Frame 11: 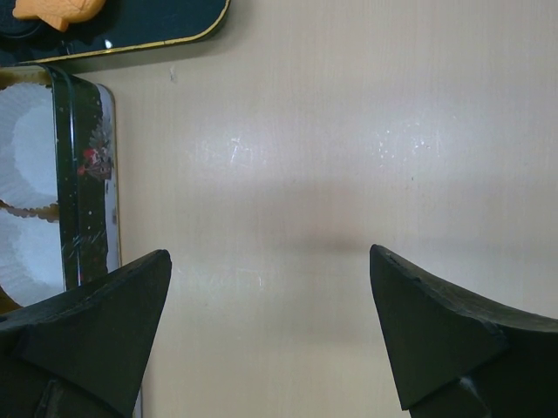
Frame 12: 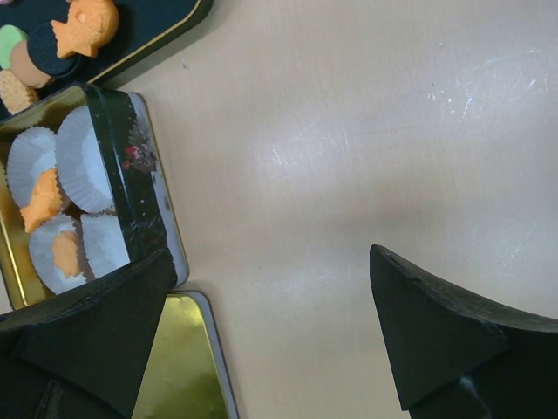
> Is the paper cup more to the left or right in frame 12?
left
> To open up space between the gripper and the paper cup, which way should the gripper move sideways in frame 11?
right
